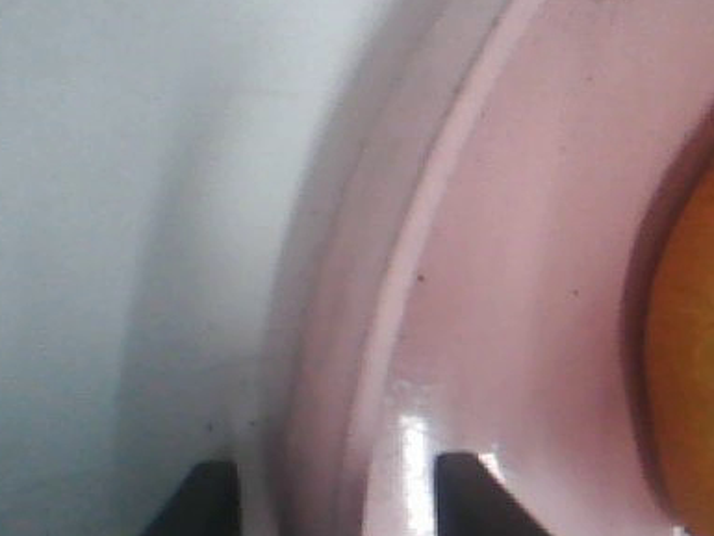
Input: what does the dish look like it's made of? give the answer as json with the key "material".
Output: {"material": "glossy plastic or ceramic"}
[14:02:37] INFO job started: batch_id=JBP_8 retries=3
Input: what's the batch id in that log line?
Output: the batch id is JBP_8.
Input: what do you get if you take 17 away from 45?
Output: 28
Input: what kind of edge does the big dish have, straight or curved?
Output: a smooth curve
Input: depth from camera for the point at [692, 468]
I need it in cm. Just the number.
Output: 15.6
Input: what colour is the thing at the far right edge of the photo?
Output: it's orange.
